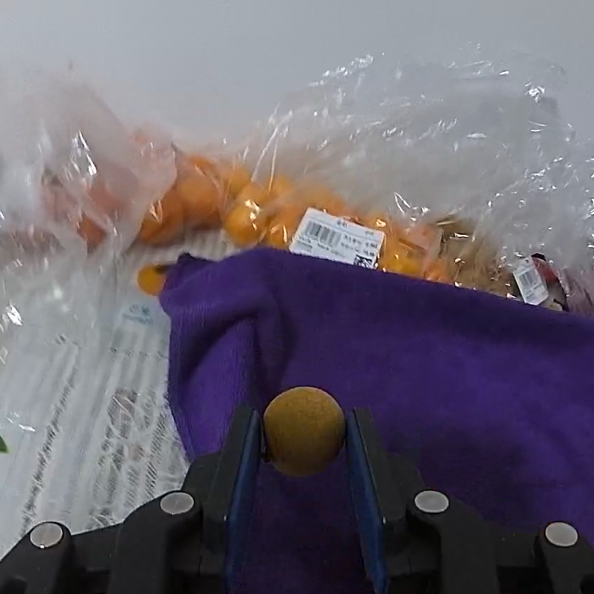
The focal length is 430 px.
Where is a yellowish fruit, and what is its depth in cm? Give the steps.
Position in the image: (306, 427)
Edge pixels: (300, 387), (310, 475)
Apparent size = sqrt((310 - 300)^2 + (475 - 387)^2) = 89 px
Actual size: about 2.5 cm
Depth = focal length * actual size / apparent size = 430 * 2.5 / 89 = 12.1 cm
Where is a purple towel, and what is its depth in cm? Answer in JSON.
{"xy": [533, 414], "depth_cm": 23.7}
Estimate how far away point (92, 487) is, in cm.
14.8
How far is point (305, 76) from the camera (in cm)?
30.3
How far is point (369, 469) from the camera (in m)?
0.089
